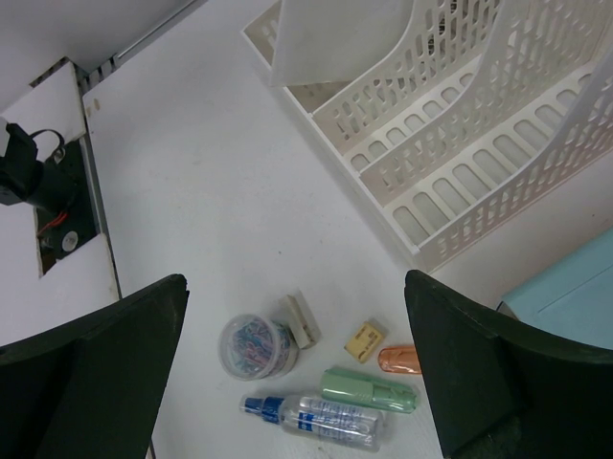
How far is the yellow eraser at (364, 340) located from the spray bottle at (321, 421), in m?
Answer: Around 0.077 m.
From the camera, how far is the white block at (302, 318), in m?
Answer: Around 0.376 m.
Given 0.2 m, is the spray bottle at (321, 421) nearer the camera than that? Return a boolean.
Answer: False
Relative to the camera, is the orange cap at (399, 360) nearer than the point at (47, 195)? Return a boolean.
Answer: True
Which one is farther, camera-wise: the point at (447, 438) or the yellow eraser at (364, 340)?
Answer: The yellow eraser at (364, 340).
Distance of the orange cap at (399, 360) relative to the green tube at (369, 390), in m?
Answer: Around 0.038 m.
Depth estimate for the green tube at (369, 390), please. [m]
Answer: Around 0.328 m.
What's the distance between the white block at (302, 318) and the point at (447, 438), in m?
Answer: Around 0.275 m.
